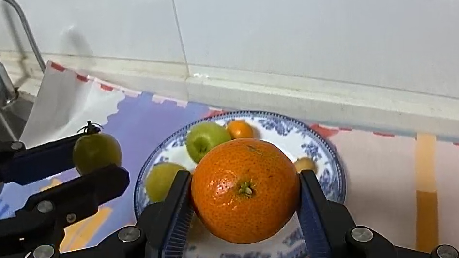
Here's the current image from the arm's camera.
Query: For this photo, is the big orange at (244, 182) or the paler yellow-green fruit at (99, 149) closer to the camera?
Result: the big orange
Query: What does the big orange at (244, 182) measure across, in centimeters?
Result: 3.8 centimeters
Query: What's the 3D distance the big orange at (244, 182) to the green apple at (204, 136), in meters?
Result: 0.218 meters
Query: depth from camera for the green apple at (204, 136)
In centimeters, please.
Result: 31.0 centimeters
